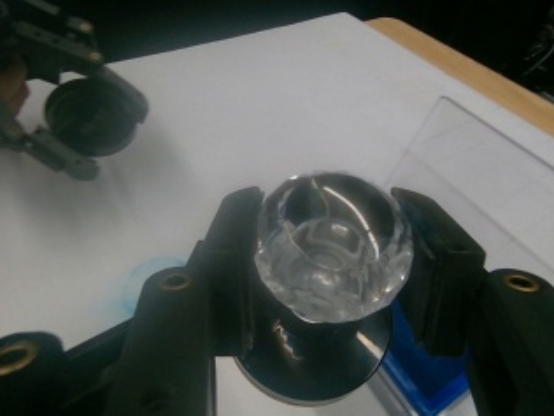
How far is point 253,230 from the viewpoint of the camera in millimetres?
88

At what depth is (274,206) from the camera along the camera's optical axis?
89 millimetres

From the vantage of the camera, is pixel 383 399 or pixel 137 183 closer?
pixel 383 399

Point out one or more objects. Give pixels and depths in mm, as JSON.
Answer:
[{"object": "round stamp", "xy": [332, 253], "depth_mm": 84}]

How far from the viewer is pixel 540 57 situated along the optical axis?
156.5 cm

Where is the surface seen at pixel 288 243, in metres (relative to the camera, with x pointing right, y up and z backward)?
(0.003, -0.008, -0.083)

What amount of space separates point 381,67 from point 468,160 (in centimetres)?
25.4

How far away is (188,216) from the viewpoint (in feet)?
0.94

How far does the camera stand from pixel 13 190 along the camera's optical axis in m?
0.30

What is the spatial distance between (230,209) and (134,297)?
0.581ft

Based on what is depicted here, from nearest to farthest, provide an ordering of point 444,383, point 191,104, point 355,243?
point 355,243 → point 444,383 → point 191,104

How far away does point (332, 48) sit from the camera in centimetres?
47.9

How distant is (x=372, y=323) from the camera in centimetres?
9.8

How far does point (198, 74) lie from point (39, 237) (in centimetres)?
24.0

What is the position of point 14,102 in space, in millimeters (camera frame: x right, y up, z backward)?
(-183, 74, -273)

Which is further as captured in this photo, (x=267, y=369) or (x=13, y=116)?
(x=13, y=116)

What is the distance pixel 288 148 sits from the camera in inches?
13.60

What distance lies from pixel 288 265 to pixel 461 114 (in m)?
0.20
